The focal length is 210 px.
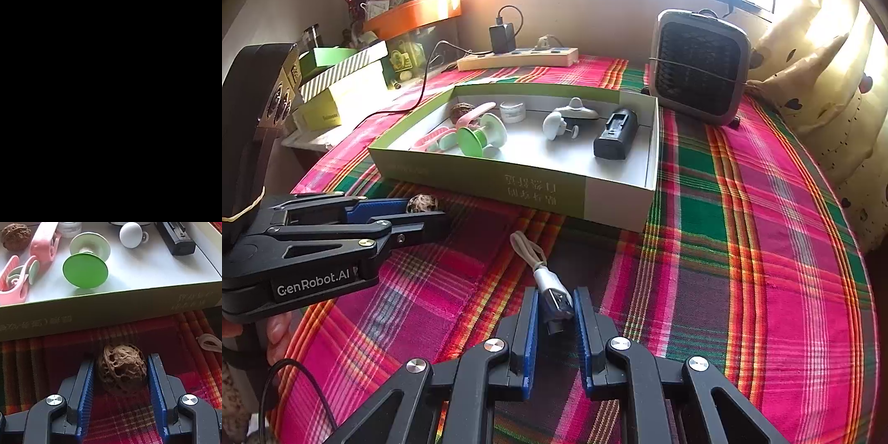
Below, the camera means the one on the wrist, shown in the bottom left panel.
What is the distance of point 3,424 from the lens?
0.221 ft

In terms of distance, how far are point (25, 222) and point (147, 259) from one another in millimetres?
138

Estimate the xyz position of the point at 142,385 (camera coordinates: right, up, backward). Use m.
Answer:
(0.016, -0.028, -0.108)

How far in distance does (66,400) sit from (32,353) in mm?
59

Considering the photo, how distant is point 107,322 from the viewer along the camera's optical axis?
13.9 centimetres

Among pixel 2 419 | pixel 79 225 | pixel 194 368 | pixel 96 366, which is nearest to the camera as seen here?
pixel 2 419

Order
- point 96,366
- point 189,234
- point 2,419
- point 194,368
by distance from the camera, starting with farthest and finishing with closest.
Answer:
point 189,234, point 194,368, point 96,366, point 2,419

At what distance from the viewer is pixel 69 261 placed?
136 mm

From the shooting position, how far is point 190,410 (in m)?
0.073

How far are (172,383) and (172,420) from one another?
2.1 centimetres

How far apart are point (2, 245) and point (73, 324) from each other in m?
0.125

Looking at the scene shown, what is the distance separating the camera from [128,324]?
150 mm

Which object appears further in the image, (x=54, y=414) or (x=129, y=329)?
(x=129, y=329)

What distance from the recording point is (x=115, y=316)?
0.443ft

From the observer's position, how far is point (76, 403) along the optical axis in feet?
0.265

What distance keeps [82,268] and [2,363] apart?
0.280 feet

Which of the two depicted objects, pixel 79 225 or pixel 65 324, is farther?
pixel 79 225

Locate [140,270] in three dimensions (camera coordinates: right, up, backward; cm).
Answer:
(2.6, 5.6, -18.0)

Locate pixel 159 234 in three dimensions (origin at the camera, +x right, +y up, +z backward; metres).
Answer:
(0.055, 0.112, -0.215)

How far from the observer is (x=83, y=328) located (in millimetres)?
138

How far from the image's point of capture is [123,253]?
18.9cm

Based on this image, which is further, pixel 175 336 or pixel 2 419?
pixel 175 336
